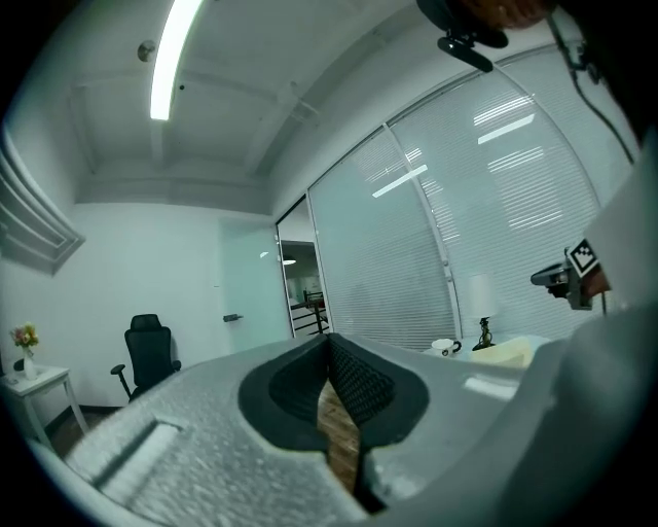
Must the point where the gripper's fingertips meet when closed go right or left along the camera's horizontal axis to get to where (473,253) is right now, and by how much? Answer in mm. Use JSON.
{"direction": "right", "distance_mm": 797}

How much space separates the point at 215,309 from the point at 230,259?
0.640 meters

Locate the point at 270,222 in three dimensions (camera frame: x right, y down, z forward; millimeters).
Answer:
(-927, -608, 2315)

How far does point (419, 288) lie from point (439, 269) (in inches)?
7.00

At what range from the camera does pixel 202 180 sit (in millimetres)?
1701

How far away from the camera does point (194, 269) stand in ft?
4.836

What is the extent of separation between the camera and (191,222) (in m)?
1.540

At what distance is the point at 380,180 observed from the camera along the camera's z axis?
1075 mm

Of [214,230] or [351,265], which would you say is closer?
[351,265]

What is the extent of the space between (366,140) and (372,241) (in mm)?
889

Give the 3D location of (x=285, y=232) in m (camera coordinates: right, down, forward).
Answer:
(-0.718, -0.473, 2.422)

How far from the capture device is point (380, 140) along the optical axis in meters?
1.035

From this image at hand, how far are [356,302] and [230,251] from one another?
1670 millimetres

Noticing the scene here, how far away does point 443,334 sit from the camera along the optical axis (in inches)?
31.47

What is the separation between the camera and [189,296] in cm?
137.2

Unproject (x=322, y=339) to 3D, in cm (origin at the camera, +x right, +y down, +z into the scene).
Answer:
(-0.5, 5.4, 10.0)

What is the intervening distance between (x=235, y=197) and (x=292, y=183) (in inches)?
36.16

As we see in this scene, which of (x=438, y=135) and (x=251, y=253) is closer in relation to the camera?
(x=438, y=135)

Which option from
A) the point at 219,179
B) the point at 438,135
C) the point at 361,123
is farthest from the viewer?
the point at 219,179

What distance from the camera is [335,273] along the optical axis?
145.1 centimetres

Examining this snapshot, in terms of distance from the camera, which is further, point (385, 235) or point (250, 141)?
point (250, 141)

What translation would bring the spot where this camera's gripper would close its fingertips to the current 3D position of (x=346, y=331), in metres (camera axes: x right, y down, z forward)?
(0.152, 0.606, 1.261)

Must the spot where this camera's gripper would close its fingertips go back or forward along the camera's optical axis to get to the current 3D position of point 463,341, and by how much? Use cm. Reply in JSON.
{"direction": "forward", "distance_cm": 55.1}

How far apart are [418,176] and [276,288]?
207.6cm

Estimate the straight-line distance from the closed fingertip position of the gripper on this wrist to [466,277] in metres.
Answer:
0.984

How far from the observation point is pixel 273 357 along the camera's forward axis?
71 millimetres

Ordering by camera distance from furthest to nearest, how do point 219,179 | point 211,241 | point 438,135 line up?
1. point 219,179
2. point 211,241
3. point 438,135
